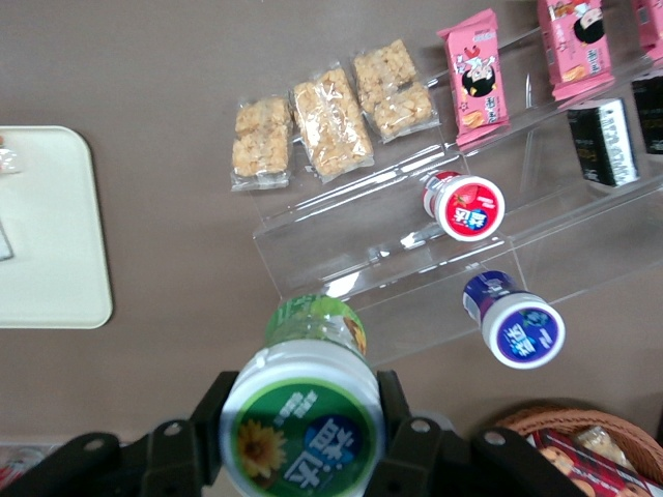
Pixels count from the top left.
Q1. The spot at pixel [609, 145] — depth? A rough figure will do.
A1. ~34 cm.

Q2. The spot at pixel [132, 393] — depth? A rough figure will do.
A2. ~58 cm.

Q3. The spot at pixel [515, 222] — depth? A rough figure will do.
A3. ~50 cm.

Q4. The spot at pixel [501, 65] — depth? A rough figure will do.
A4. ~46 cm.

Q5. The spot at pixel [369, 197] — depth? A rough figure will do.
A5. ~50 cm.

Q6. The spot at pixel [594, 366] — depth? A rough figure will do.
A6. ~55 cm.

